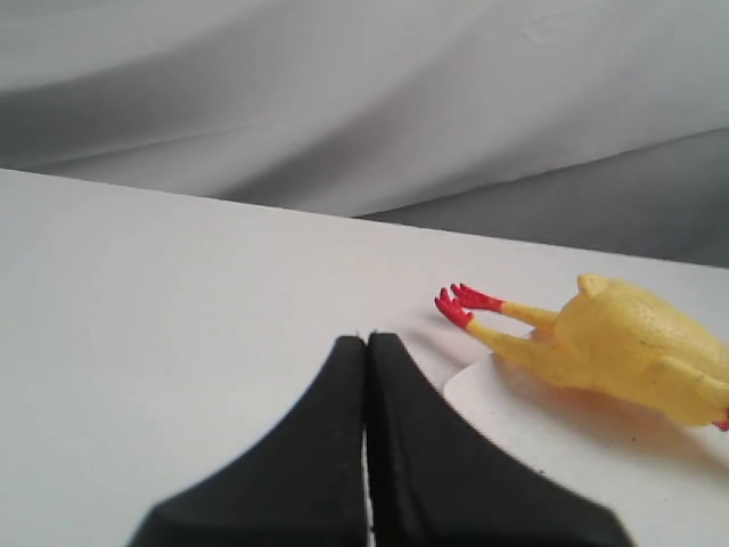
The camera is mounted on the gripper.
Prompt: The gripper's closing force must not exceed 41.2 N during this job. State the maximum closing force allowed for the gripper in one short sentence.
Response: The maximum closing force allowed is 41.2 N.

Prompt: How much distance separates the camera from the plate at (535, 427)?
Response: 39.5 centimeters.

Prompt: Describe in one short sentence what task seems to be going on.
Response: The gripper seems to be working with a rubber chicken that is lying on a white plate.

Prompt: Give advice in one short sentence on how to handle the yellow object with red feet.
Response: Grip it gently but securely around the body, since it looks soft and may deform when squeezed.

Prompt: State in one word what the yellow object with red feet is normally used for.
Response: Play

